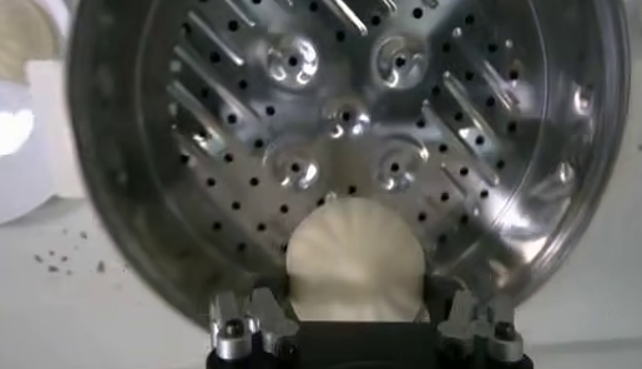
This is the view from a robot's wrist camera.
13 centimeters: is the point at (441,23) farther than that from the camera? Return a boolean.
true

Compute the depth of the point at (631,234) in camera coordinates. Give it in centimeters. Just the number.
47.6

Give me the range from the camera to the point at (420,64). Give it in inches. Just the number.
11.0

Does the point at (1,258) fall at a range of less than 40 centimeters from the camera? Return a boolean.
false

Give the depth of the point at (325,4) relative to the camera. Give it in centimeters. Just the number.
26.9

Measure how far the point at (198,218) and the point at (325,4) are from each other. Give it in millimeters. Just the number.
177

